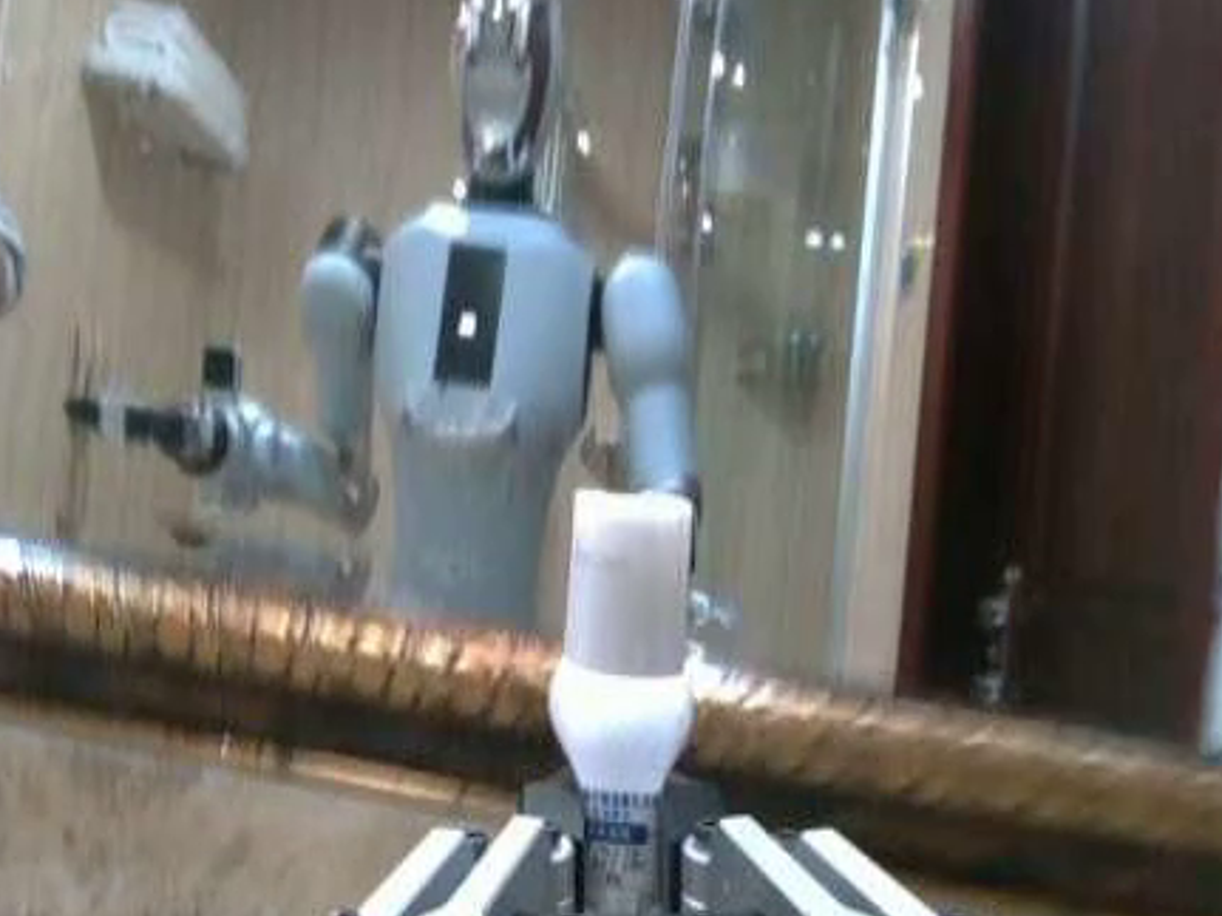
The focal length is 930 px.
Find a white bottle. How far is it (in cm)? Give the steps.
Location: (622, 699)
Opposite edges: (551, 701), (690, 701)
Apparent size = 690 - 551 = 139 px
Physical size ≈ 3.1 cm
Distance = focal length × physical size / apparent size = 930 × 3.1 / 139 = 20.7 cm
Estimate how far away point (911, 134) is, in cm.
200.2
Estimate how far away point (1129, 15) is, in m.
1.19
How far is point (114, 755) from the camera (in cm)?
37.1
